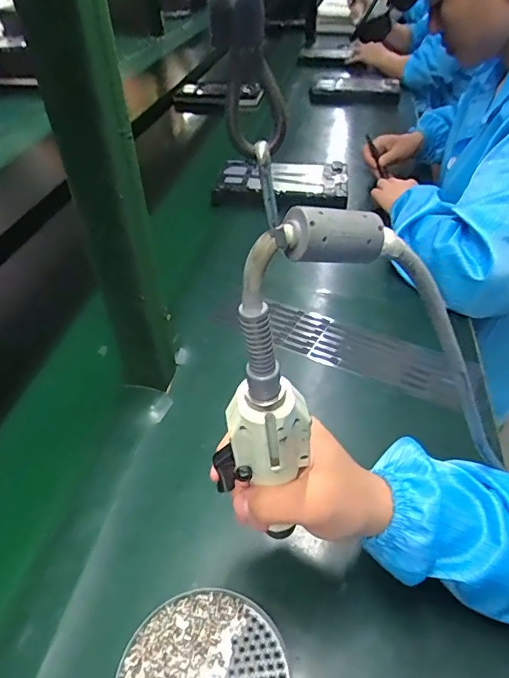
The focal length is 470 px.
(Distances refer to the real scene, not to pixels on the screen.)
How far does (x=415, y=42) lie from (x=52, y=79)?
1585 millimetres

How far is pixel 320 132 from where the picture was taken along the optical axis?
1549 millimetres

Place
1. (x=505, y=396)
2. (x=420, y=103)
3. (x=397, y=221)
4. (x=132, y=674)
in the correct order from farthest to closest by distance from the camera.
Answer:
(x=420, y=103), (x=505, y=396), (x=397, y=221), (x=132, y=674)

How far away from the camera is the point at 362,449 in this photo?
1.735ft

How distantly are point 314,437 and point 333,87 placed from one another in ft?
4.901

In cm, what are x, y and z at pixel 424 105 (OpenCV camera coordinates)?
(58.8, -80.6, 160.7)

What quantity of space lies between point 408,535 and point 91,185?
0.333 m

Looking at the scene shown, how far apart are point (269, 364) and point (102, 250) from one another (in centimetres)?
24.2

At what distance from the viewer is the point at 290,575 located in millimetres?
372

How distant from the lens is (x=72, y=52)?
0.967ft

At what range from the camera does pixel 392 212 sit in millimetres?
727

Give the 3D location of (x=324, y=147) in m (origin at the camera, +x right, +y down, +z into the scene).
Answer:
(0.244, -0.666, 1.619)

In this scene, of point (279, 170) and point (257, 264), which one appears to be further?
point (279, 170)

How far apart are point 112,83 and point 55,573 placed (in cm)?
36.9

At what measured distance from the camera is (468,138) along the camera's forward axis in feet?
2.454

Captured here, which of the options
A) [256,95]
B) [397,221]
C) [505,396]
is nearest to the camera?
[397,221]

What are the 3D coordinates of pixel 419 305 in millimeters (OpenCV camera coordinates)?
(243, -49, 683)

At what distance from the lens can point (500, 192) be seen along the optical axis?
0.560 meters

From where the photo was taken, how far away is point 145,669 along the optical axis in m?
0.311

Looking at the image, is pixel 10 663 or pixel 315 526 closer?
pixel 315 526

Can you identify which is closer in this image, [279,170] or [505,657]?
[505,657]

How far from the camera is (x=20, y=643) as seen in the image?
0.335 meters

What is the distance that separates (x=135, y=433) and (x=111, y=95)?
0.999 feet
